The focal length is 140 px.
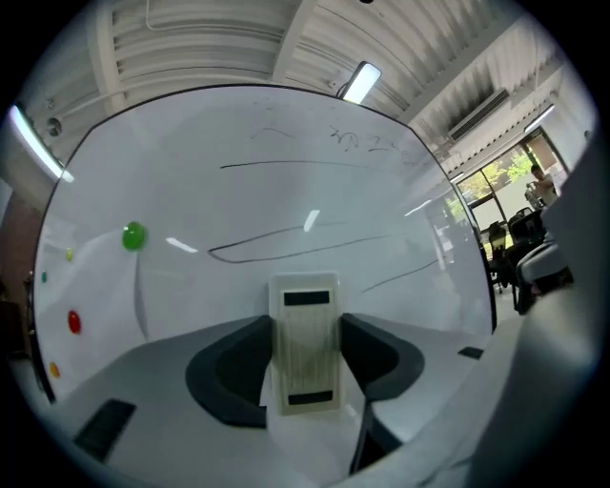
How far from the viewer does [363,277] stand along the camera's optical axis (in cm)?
17.3

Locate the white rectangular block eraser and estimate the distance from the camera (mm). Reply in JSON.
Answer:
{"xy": [305, 355], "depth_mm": 90}

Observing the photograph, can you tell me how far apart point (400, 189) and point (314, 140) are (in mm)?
204

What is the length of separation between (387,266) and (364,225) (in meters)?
0.068

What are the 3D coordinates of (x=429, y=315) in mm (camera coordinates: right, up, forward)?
(207, -122, 182)

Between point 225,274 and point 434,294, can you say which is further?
point 434,294

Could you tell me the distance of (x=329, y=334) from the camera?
0.095 m

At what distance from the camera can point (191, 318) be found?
0.361 ft

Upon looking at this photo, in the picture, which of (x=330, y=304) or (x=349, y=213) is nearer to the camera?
(x=330, y=304)

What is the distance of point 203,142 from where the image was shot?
0.179m

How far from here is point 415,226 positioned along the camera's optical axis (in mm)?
237

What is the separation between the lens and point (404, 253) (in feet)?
0.678

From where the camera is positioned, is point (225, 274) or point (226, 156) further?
point (226, 156)

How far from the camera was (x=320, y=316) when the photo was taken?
9.8 cm

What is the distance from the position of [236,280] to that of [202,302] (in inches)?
1.64

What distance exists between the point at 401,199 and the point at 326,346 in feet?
0.946

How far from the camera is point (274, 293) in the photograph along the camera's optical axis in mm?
100

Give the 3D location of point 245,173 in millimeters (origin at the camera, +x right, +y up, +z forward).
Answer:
(-82, 94, 178)
